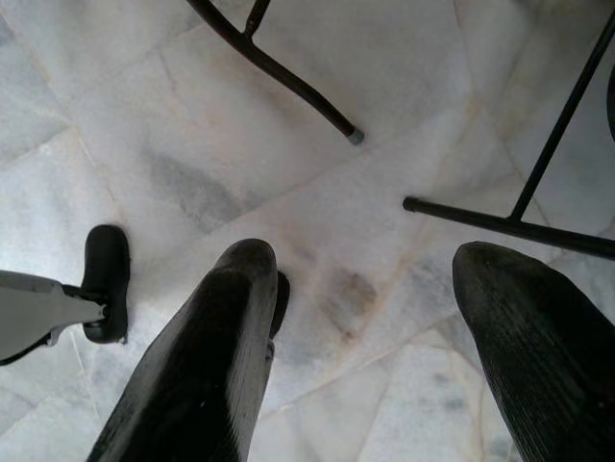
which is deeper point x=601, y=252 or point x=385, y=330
point x=385, y=330
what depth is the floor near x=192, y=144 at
25.9 in
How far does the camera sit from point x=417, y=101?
26.0 in
